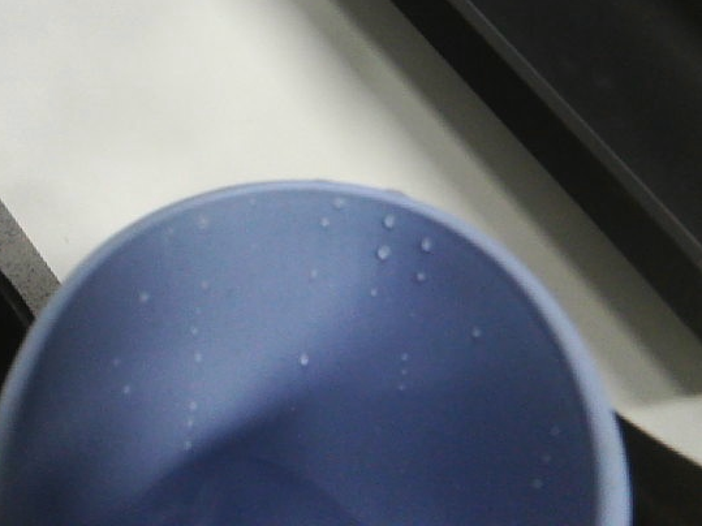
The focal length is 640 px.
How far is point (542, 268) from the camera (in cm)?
33.8
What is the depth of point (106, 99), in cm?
42.2
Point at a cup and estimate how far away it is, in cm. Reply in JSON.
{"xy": [311, 371], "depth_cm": 11.9}
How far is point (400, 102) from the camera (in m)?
0.353
